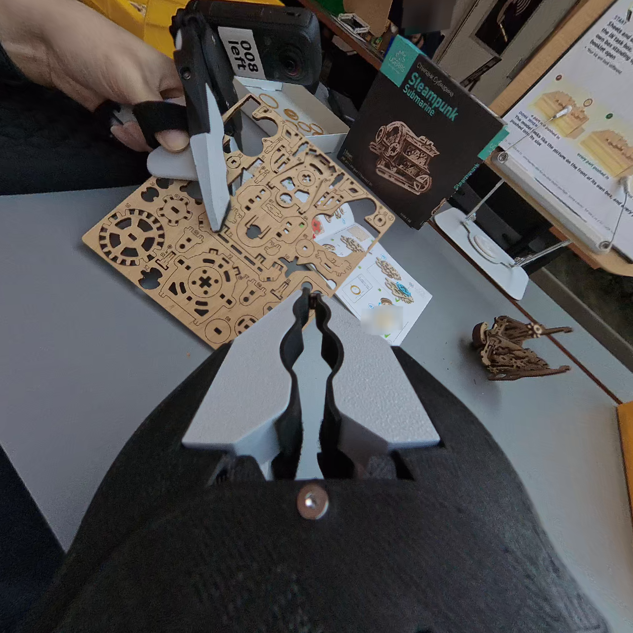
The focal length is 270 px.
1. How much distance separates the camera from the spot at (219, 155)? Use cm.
19.9 cm
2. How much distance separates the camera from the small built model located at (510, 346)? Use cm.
29.8 cm
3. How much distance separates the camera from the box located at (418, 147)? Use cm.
39.8 cm
